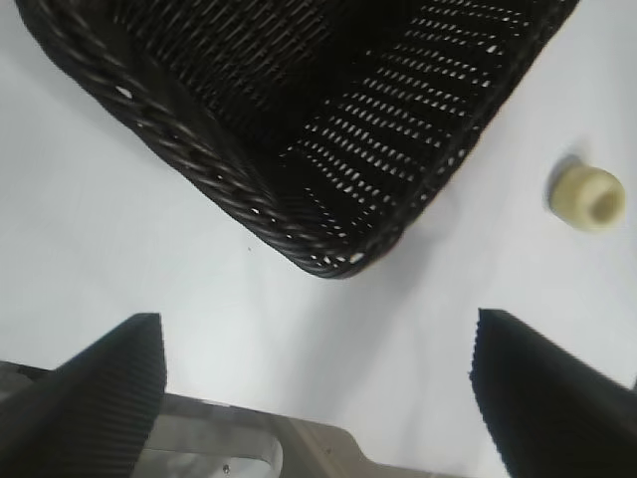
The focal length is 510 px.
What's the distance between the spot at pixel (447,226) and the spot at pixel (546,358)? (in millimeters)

331 mm

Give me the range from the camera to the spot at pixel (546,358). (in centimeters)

9.6 cm

